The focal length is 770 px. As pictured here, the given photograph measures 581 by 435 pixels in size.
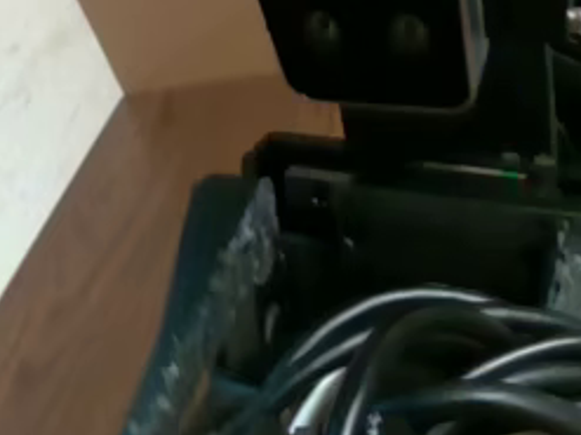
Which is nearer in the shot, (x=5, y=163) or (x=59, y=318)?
(x=59, y=318)

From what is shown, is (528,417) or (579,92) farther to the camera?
(579,92)

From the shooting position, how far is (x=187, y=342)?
14.8cm

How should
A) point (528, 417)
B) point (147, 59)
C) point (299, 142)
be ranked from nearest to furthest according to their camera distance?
point (528, 417) < point (299, 142) < point (147, 59)

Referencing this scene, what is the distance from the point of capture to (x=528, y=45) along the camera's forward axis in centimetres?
15.1

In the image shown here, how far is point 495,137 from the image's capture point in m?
0.174

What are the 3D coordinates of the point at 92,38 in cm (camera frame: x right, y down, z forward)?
(-25.1, -22.9, 98.2)

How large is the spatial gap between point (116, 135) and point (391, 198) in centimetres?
83.0

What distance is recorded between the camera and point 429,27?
143mm

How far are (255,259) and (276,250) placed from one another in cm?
1.1

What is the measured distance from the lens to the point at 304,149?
0.635 ft

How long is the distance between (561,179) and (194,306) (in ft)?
0.284

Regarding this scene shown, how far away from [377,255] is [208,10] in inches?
31.76

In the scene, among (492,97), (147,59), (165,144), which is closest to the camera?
(492,97)

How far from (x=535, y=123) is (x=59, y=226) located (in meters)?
0.737

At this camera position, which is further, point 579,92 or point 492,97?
point 579,92

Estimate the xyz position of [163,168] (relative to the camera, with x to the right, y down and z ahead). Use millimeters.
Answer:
(-142, -57, 873)

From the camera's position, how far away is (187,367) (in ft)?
0.477

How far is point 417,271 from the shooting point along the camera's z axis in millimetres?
174

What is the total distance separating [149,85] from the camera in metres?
1.024

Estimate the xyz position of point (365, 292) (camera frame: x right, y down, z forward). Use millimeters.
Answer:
(18, 18, 184)

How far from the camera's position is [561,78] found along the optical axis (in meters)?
0.210

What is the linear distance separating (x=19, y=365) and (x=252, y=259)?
0.576 m
